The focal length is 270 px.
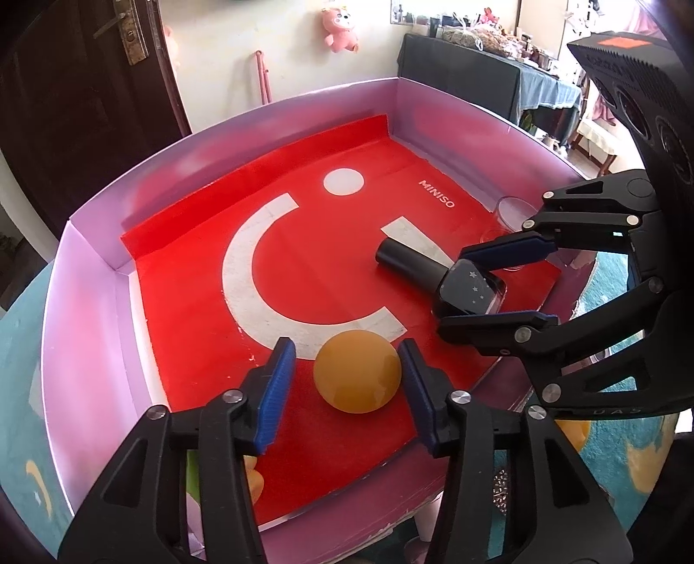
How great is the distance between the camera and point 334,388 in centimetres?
10.7

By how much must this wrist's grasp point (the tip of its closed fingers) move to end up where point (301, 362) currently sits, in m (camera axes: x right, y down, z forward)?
(-0.023, 0.010, 0.004)

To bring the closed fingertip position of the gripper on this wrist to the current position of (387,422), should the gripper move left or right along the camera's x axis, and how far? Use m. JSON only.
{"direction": "right", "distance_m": 0.021}

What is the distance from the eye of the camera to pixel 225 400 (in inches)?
2.92

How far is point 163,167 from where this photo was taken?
14.9 centimetres

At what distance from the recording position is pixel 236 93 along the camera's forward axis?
2.719ft

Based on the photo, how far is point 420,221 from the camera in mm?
185

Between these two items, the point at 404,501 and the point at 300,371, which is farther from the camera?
the point at 300,371

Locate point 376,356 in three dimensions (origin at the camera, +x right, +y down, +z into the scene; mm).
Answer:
(13, 34, 112)

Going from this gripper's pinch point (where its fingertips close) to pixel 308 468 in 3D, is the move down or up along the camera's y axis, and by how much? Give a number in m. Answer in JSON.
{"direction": "down", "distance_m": 0.056}

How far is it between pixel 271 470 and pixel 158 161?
20.7 cm

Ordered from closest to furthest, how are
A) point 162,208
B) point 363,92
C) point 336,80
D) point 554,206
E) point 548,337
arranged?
point 548,337 < point 554,206 < point 162,208 < point 363,92 < point 336,80

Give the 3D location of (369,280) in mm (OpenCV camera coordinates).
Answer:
(14, 2, 162)

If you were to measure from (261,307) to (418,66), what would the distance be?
1405mm

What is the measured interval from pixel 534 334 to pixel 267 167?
0.691 ft

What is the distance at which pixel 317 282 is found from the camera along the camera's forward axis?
0.162m

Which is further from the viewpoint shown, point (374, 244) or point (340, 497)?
point (374, 244)

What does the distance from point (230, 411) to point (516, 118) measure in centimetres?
119.1

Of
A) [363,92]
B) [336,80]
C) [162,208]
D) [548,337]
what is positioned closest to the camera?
[548,337]

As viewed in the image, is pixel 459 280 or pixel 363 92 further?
pixel 363 92

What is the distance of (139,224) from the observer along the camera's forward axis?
15.8 cm

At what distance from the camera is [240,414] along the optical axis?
72mm

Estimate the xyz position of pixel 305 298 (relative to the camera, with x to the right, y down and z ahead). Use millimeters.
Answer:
(-24, 12, 156)

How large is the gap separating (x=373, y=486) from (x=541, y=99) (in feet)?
4.972

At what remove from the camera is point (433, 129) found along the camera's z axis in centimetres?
20.2

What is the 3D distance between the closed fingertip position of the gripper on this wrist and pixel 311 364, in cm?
2.1

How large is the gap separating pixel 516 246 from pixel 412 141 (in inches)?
6.49
